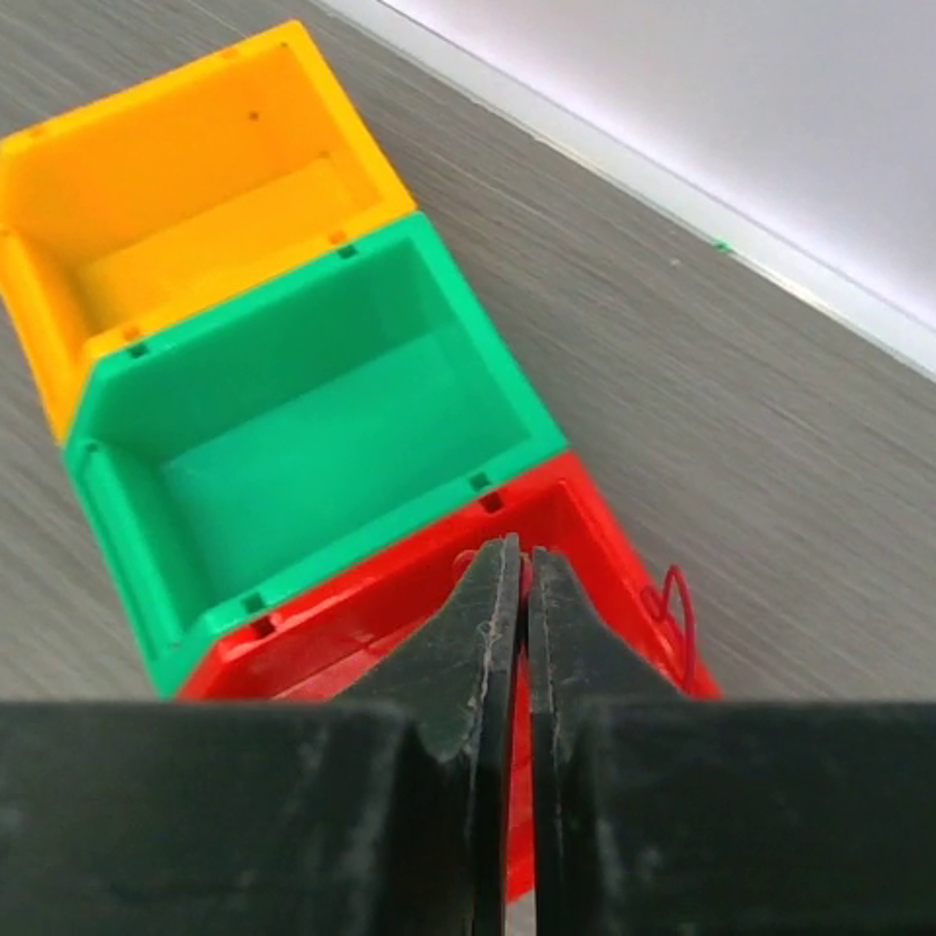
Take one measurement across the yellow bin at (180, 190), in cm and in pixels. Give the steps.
Actual size ≈ 17.9 cm
Opposite edges: (7, 307), (344, 94)
Size in the image = √((344 - 7)² + (307 - 94)²) = 399 px
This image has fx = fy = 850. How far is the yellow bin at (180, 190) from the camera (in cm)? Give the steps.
Depth = focal length · actual size / size in the image = 850 · 17.9 / 399 = 38.1 cm
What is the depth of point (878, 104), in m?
0.347
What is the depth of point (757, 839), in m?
0.031
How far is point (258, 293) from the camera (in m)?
0.331
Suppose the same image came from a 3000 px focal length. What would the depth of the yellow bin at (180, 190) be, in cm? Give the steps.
Depth = focal length · actual size / size in the image = 3000 · 17.9 / 399 = 134.6 cm
